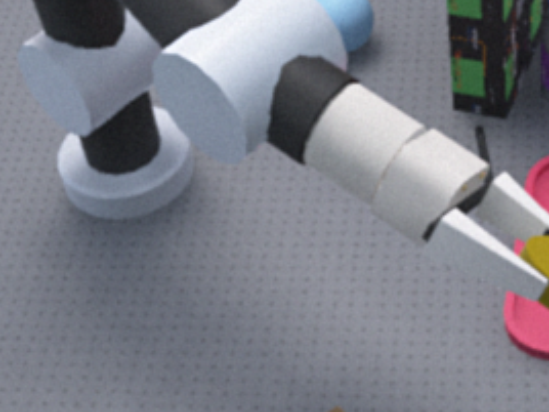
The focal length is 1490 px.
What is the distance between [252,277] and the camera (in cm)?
131.0

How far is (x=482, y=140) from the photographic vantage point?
1379mm

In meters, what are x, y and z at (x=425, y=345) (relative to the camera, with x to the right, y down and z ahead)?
(0.124, 0.115, 1.235)

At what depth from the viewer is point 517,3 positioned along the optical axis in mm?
1351

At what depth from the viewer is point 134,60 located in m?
1.28

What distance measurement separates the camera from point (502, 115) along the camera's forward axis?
4.601 feet

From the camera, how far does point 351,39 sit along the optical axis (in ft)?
4.80

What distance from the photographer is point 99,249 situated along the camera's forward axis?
53.47 inches

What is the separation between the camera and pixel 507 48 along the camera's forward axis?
134.8 cm

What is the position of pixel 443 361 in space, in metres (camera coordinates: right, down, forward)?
(0.138, 0.127, 1.221)

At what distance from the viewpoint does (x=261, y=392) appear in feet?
4.01
